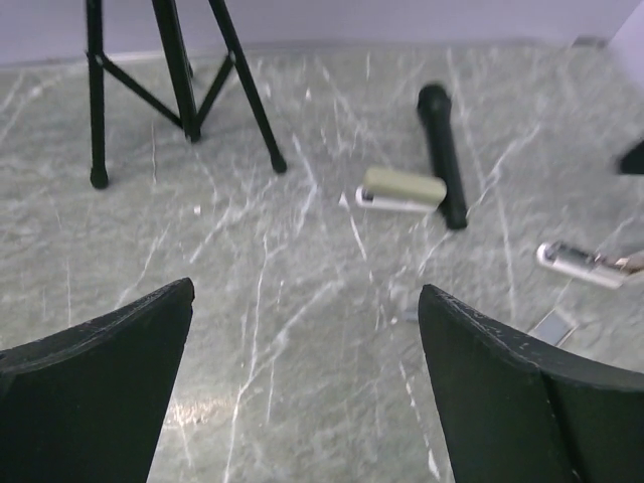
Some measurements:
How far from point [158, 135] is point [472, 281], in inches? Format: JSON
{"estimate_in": 17.1}
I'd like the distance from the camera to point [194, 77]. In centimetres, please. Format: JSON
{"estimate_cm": 58.1}
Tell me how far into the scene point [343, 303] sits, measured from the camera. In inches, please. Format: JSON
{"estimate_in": 16.9}
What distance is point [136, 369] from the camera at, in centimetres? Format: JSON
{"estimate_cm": 10.4}
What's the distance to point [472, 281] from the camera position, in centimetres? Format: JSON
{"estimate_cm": 46.2}
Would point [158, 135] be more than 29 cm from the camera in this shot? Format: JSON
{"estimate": true}
